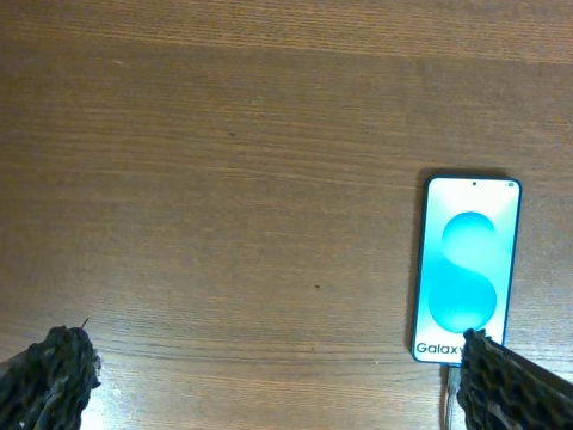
What's the camera's distance to point 118,288 in metres? Leave out the unit.
0.338
Give me the range from the camera to point 162,36. (in metres) Leave out the unit.
0.313
Quick check: how far is point 19,159 from point 162,36 in metres? Leave out the unit.
0.161
What is the depth value of point 430,87 in metres? Leave out the unit.
0.312
how far between point 87,153 and point 430,87
(in metres) Leave out the unit.
0.289
Depth estimate for point 417,349, please. (in metres) Leave out the unit.
0.330
What's the distance to point 264,173 from the camera position in metres? Leave out the unit.
0.323
If you stretched a string from point 118,288 straight to point 417,349, how long would it be in metres? Leave out the unit.
0.264
